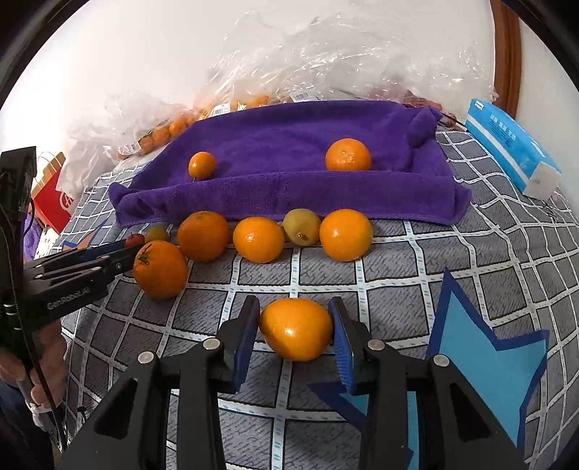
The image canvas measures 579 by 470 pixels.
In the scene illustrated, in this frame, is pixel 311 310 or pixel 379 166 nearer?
pixel 311 310

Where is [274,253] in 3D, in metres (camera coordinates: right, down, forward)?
(-0.013, 0.005, 0.145)

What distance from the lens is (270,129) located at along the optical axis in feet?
0.97

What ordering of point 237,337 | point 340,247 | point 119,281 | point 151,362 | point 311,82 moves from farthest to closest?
point 311,82
point 119,281
point 340,247
point 237,337
point 151,362

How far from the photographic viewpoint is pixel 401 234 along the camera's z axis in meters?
0.15

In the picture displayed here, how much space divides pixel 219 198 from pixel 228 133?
19.8cm

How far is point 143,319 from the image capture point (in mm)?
135

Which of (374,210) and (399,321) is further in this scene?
(374,210)

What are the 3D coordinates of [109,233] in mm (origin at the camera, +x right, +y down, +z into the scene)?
(-234, -16, 211)

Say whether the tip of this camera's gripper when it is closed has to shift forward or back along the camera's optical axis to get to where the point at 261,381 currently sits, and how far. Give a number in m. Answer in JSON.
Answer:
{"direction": "back", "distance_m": 0.027}

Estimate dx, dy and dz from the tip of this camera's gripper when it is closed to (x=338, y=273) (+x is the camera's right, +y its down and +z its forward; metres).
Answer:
(0.028, -0.019, 0.012)

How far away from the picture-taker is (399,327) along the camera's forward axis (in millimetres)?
112

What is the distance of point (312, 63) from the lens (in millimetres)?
270

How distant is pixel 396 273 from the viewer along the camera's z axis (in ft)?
0.43

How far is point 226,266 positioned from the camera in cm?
15.8

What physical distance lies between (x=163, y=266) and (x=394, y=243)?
16.0 cm

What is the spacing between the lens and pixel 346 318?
0.09 metres

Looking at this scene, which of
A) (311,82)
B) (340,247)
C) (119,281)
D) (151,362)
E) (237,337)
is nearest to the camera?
(151,362)

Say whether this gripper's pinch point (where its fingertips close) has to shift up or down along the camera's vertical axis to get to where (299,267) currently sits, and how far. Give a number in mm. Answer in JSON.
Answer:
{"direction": "up", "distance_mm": 22}

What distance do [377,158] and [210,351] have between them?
224mm

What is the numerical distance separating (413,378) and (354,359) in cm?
2.4

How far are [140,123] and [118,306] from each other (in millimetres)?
364

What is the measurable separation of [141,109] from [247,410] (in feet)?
1.60

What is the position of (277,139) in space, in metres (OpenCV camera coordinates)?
(-0.021, -0.141, 0.270)

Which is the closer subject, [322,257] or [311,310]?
[311,310]

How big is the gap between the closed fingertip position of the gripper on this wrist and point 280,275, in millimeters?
27

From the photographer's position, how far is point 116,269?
13.1 cm
